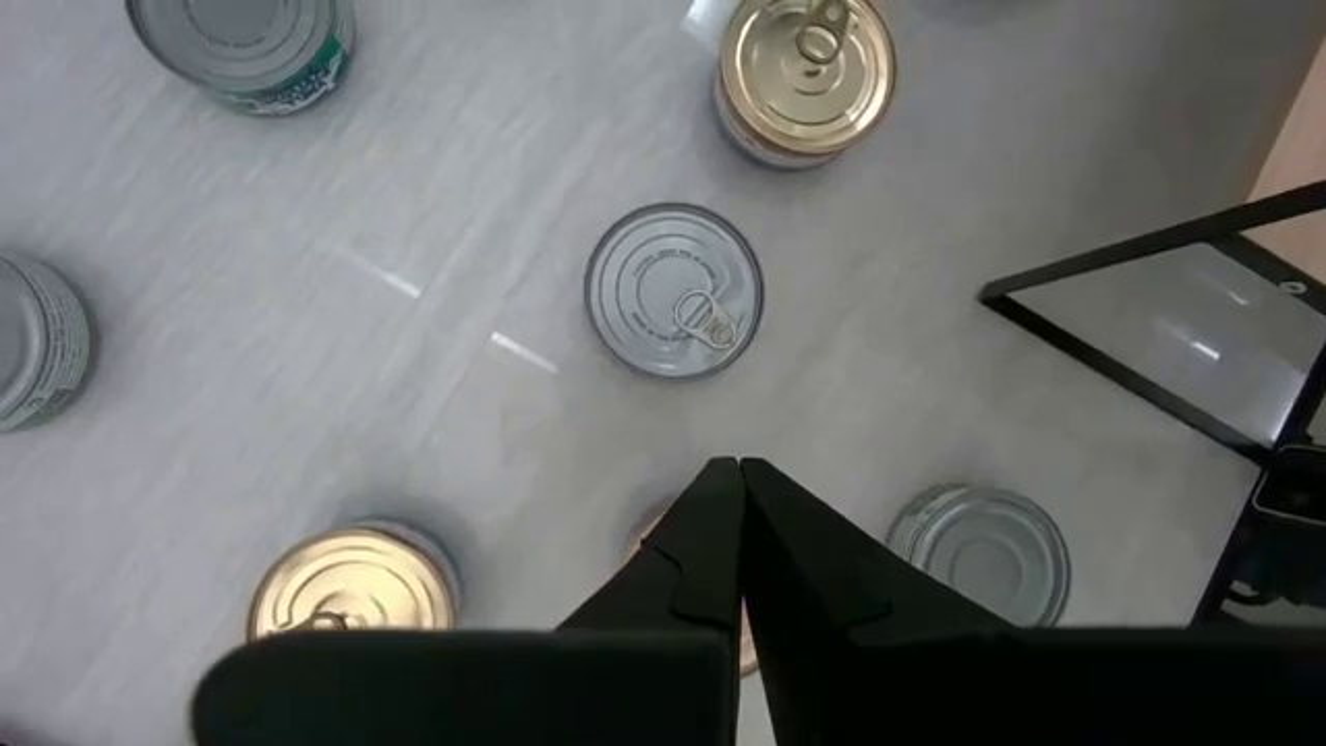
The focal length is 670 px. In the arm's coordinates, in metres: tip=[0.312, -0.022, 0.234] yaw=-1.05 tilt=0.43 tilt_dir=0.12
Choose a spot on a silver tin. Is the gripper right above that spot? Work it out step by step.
Silver tin: pixel (674, 282)
Spot straight below the gripper: (607, 438)
Error right in the image ≈ 0.029 m
Error up in the image ≈ 0.074 m
Image right, in the arm's axes = (cos(yaw), sin(yaw)) = (cos(-1.05), sin(-1.05)) = (0.498, -0.867)
Image up, in the arm's axes = (-sin(yaw), cos(yaw)) = (0.867, 0.498)
Move = error right × image right + error up × image up = 0.029 × (0.498, -0.867) + 0.074 × (0.867, 0.498) = (0.079, 0.012) m
New position = tip + move = (0.312, -0.022) + (0.079, 0.012) = (0.391, -0.010) m
Distance to move = √(0.079² + 0.012²) = 0.080 m
Lined up (within 0.02 m)? 0.080 ≥ 0.02, so no
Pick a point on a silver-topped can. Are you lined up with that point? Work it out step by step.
Silver-topped can: pixel (44, 318)
Spot straight below the gripper: (607, 438)
Error right in the image ≈ -0.250 m
Error up in the image ≈ 0.055 m
Image right, in the arm's axes = (cos(yaw), sin(yaw)) = (cos(-1.05), sin(-1.05)) = (0.498, -0.867)
Image up, in the arm's axes = (-sin(yaw), cos(yaw)) = (0.867, 0.498)
Move = error right × image right + error up × image up = -0.250 × (0.498, -0.867) + 0.055 × (0.867, 0.498) = (-0.077, 0.244) m
New position = tip + move = (0.312, -0.022) + (-0.077, 0.244) = (0.235, 0.222) m
Distance to move = √((-0.077)² + 0.244²) = 0.256 m
Lined up (within 0.02 m)? 0.256 ≥ 0.02, so no
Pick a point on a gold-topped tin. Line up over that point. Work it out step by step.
Gold-topped tin: pixel (361, 579)
Spot straight below the gripper: (607, 438)
Error right in the image ≈ -0.110 m
Error up in the image ≈ -0.059 m
Image right, in the arm's axes = (cos(yaw), sin(yaw)) = (cos(-1.05), sin(-1.05)) = (0.498, -0.867)
Image up, in the arm's axes = (-sin(yaw), cos(yaw)) = (0.867, 0.498)
Move = error right × image right + error up × image up = -0.110 × (0.498, -0.867) + (-0.059) × (0.867, 0.498) = (-0.106, 0.066) m
New position = tip + move = (0.312, -0.022) + (-0.106, 0.066) = (0.206, 0.044) m
Distance to move = √((-0.106)² + 0.066²) = 0.125 m
Lined up before the move (within 0.02 m)? 0.125 ≥ 0.02, so no
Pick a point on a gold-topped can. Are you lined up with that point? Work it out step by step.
Gold-topped can: pixel (809, 69)
Spot straight below the gripper: (607, 438)
Error right in the image ≈ 0.091 m
Error up in the image ≈ 0.176 m
Image right, in the arm's axes = (cos(yaw), sin(yaw)) = (cos(-1.05), sin(-1.05)) = (0.498, -0.867)
Image up, in the arm's axes = (-sin(yaw), cos(yaw)) = (0.867, 0.498)
Move = error right × image right + error up × image up = 0.091 × (0.498, -0.867) + 0.176 × (0.867, 0.498) = (0.198, 0.009) m
New position = tip + move = (0.312, -0.022) + (0.198, 0.009) = (0.510, -0.013) m
Distance to move = √(0.198² + 0.009²) = 0.198 m
Lined up (within 0.02 m)? 0.198 ≥ 0.02, so no
